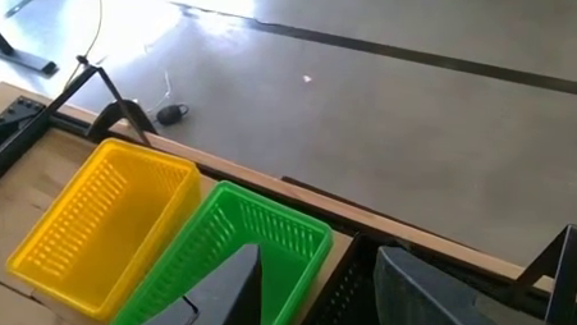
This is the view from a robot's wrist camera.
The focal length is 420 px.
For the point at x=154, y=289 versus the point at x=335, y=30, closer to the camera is the point at x=154, y=289.
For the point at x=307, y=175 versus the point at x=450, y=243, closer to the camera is the point at x=450, y=243.
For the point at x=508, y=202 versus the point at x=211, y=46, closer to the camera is the point at x=508, y=202.
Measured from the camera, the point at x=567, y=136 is five feet away.
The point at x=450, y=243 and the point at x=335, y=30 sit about six feet from each other.
